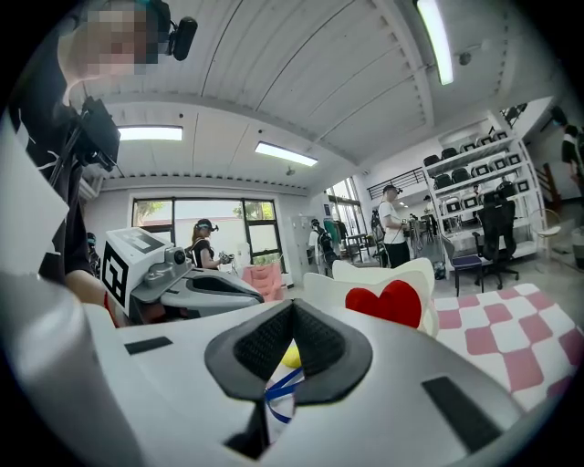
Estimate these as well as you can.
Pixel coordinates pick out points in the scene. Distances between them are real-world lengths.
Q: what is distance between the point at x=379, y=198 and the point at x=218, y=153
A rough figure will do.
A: 749 cm.
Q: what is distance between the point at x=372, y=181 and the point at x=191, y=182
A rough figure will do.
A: 877 cm.
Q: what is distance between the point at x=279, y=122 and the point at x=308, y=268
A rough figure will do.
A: 329 cm.
